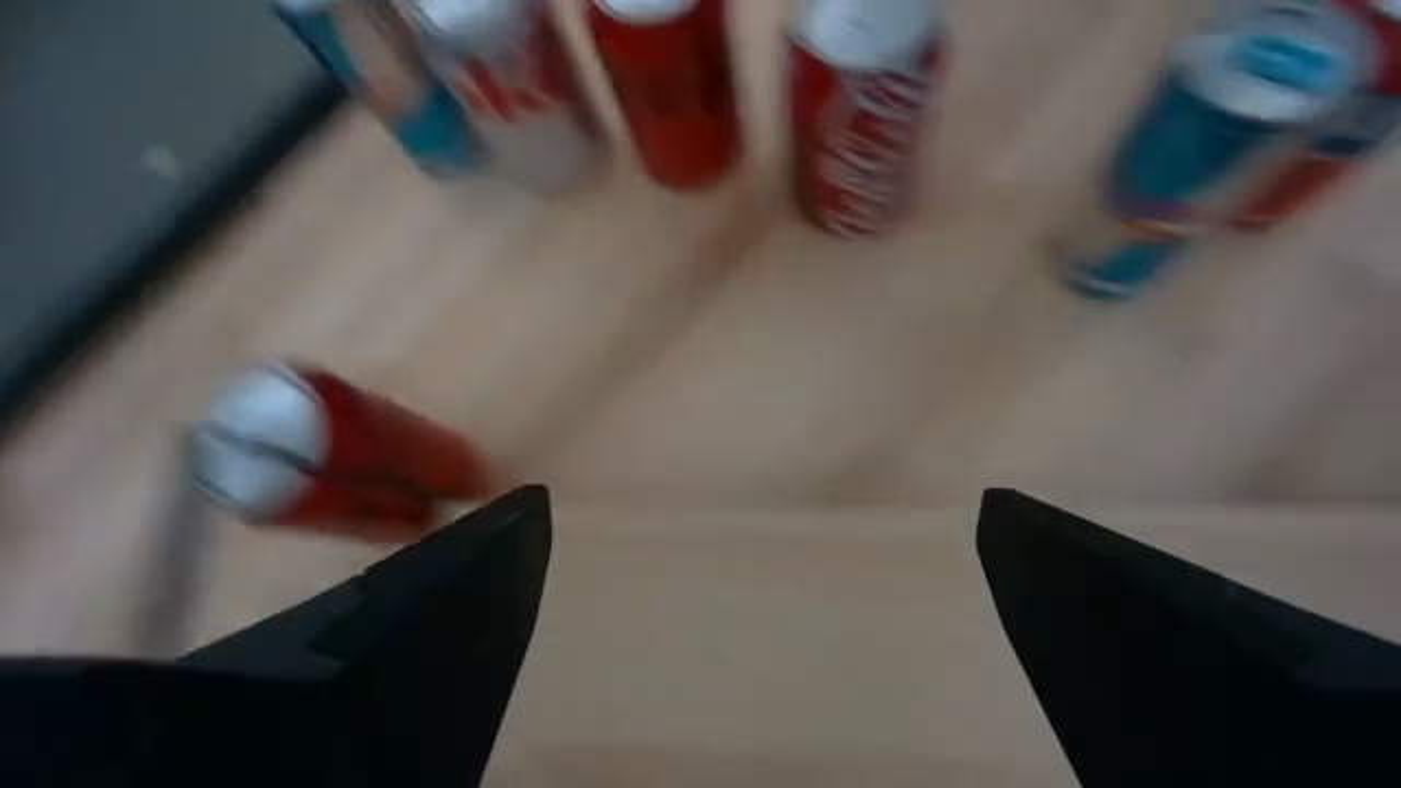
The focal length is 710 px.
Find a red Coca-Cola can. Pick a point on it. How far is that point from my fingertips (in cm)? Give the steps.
Where the fingertips would meet: at (770, 524), depth ~ 11.0 cm
Red Coca-Cola can: at (867, 55), depth ~ 25.8 cm
Forward = object depth - fingertip depth = 25.8 - 11.0 = 14.8 cm
Right of the fingertips ~ 4.9 cm
Down from the fingertips ~ -14.5 cm
Distance = sqrt(forward**2 + right**2 + down**2) = sqrt(14.8**2 + 4.9**2 + (-14.5)**2) = 21.3 cm
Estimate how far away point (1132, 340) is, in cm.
33.5
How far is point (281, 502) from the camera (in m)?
0.24
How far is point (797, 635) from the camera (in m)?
0.28
